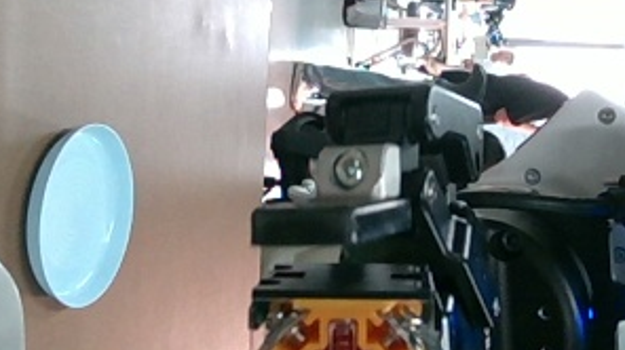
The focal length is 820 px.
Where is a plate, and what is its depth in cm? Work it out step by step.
Position in the image: (79, 224)
Endpoints: (65, 301), (95, 124)
Span in the image = sqrt((95 - 65)^2 + (301 - 124)^2) = 180 px
True span: about 18.5 cm
Depth = focal length * true span / span in the image = 820 * 18.5 / 180 = 84.3 cm
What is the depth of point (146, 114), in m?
1.028
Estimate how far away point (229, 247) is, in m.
1.375
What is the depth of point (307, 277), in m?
0.159
